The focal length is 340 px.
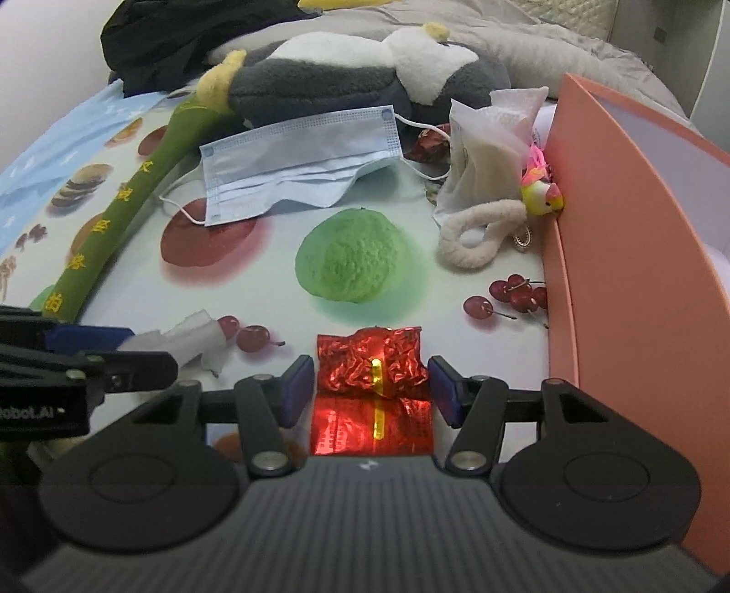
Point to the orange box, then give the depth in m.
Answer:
(616, 273), 0.124 m

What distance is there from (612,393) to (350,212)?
21.5 cm

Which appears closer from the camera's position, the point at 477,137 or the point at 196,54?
the point at 477,137

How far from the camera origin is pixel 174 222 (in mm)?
252

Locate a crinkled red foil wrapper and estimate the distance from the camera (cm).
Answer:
(372, 360), 13.9 cm

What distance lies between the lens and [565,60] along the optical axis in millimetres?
426

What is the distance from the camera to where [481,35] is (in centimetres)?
44.4

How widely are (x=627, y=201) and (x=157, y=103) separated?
64.4 centimetres

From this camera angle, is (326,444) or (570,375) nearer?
(326,444)

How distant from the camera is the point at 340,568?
3.3 centimetres

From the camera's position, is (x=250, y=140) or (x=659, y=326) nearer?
(x=659, y=326)

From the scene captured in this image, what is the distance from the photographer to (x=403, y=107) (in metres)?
0.29

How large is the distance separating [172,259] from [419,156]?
0.773 ft

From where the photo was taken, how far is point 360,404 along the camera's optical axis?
131 millimetres

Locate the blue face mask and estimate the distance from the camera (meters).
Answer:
(296,164), 0.267 meters

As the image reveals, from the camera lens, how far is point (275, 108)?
250 millimetres

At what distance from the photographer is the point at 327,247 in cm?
23.3

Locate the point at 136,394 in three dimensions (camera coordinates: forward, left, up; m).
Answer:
(0.156, 0.137, -0.065)

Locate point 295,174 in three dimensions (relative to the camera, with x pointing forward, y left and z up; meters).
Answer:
(0.268, 0.062, 0.091)

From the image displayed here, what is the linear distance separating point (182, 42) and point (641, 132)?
0.75m

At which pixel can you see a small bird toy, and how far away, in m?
(543, 194), 0.206 m
